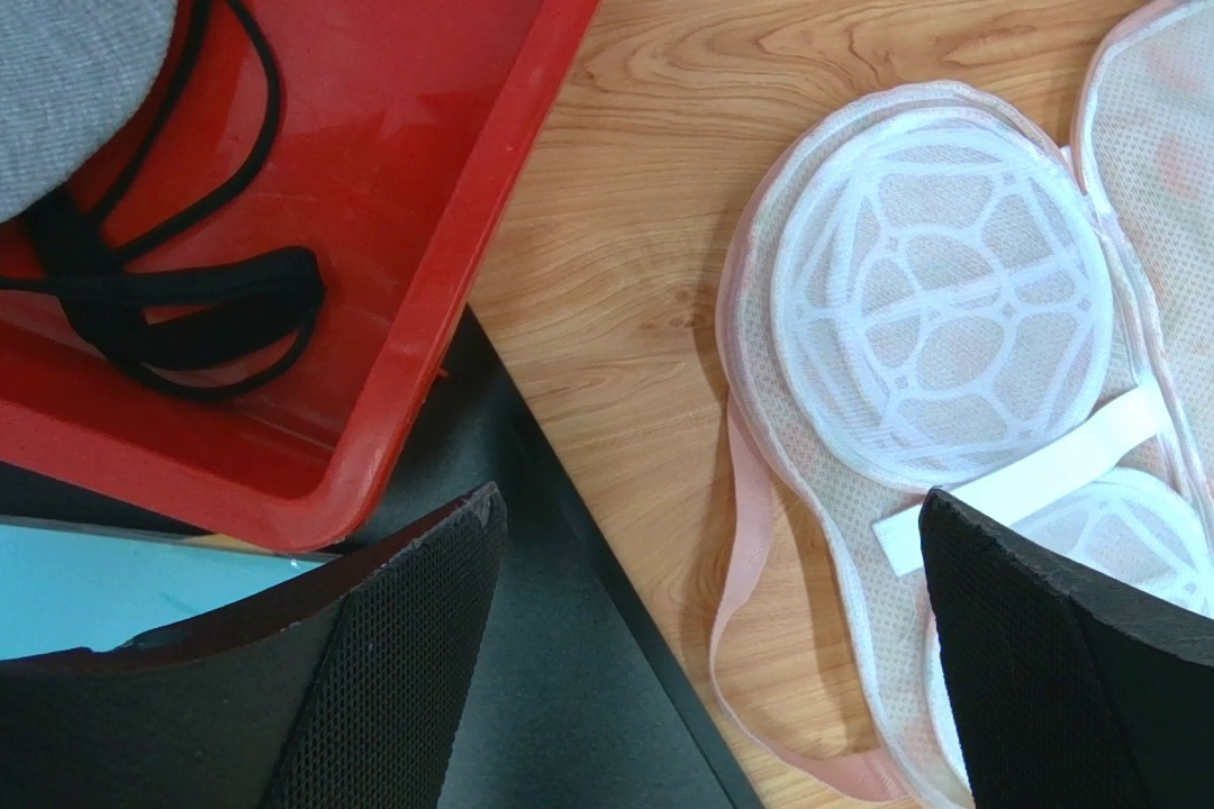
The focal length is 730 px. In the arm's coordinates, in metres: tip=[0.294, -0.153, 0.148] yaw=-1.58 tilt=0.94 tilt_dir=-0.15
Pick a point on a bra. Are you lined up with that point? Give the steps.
Bra: at (62, 84)
Where the gripper would land if it went straight down: (642, 478)
Error right in the image ≈ -0.178 m
Error up in the image ≈ 0.115 m
Image right, in the arm's axes = (cos(yaw), sin(yaw)) = (cos(-1.58), sin(-1.58)) = (-0.009, -1.000)
Image up, in the arm's axes = (-sin(yaw), cos(yaw)) = (1.000, -0.009)
Move = error right × image right + error up × image up = -0.178 × (-0.009, -1.000) + 0.115 × (1.000, -0.009) = (0.117, 0.177) m
New position = tip + move = (0.294, -0.153) + (0.117, 0.177) = (0.411, 0.024) m
Distance to move = √(0.117² + 0.177²) = 0.212 m
Lined up (within 0.02 m)? 0.212 ≥ 0.02, so no
